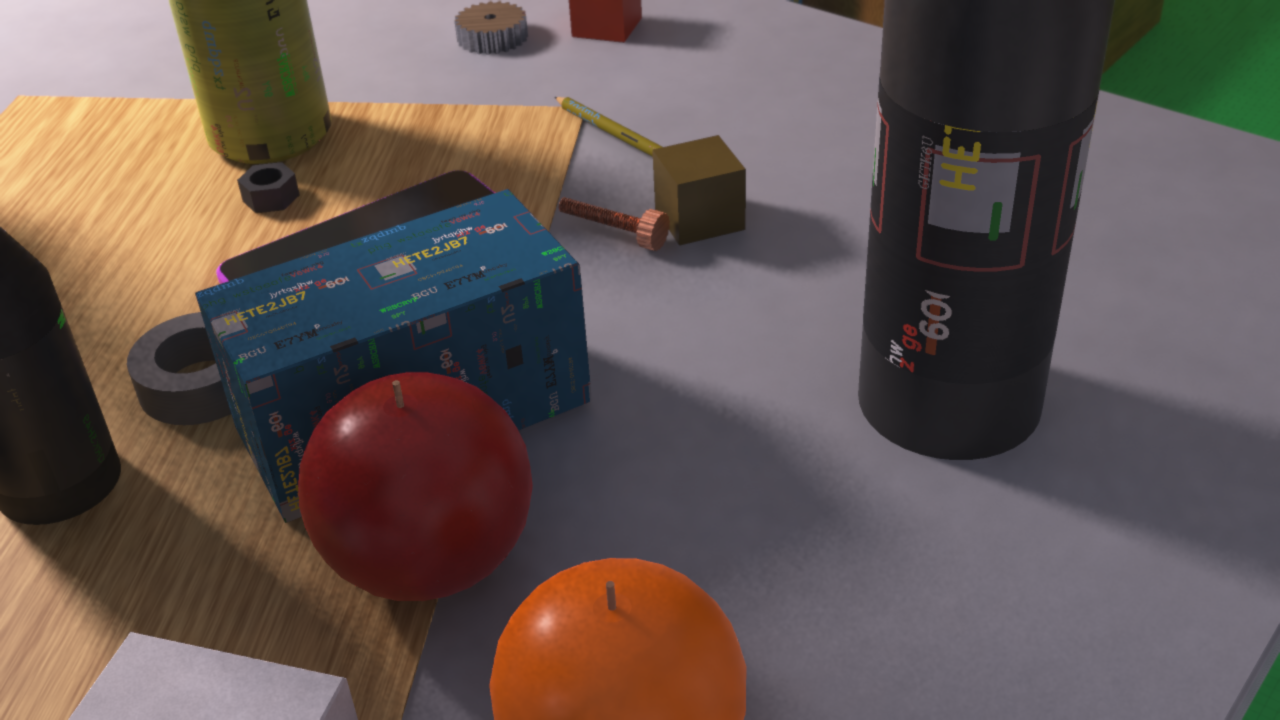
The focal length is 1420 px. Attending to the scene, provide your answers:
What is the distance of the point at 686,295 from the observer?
2.174 ft

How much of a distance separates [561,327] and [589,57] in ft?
1.072

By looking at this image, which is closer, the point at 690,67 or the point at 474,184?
the point at 474,184

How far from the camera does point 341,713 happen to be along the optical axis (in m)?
0.433

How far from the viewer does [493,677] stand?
43.4 cm

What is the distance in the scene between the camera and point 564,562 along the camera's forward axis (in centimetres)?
53.6

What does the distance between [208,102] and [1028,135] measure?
45.2 centimetres

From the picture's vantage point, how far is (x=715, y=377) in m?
0.616

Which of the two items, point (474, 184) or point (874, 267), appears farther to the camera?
point (474, 184)

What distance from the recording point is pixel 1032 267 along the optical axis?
0.513 meters

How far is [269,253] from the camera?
0.688 m

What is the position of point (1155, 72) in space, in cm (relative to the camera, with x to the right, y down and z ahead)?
(90.7, -50.6, 250.0)

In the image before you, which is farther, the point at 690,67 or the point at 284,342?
the point at 690,67

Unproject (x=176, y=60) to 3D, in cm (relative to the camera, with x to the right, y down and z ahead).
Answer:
(-28.5, -18.4, 87.4)

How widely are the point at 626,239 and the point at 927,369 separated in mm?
205

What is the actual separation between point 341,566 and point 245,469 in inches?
4.38

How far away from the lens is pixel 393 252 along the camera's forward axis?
1.869 ft
